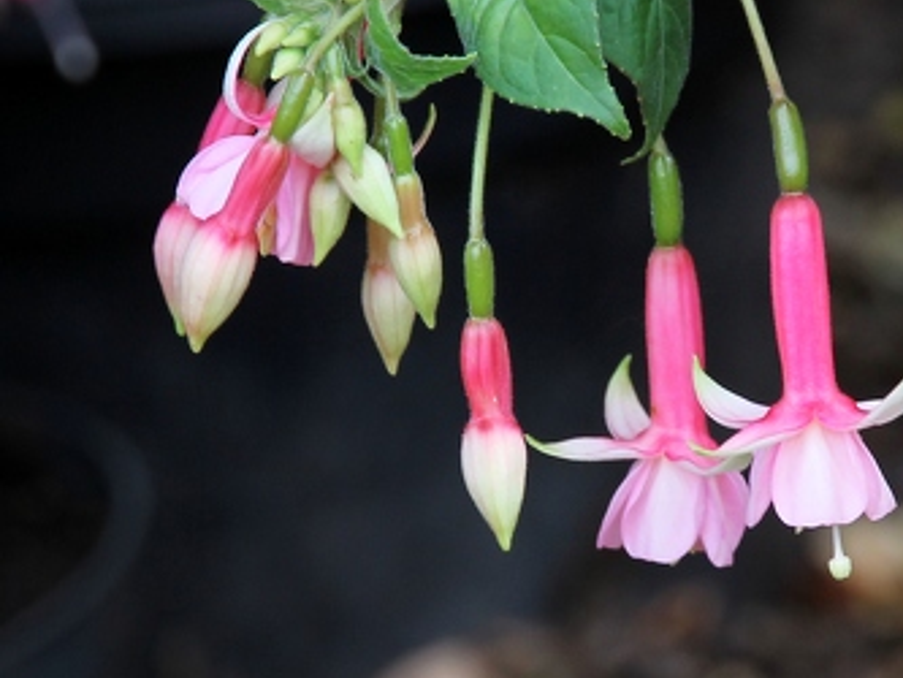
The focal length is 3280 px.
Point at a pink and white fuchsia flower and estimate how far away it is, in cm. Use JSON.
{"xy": [809, 402], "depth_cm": 40.8}
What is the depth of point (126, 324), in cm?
87.5
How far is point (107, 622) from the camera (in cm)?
75.8
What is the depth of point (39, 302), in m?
0.88
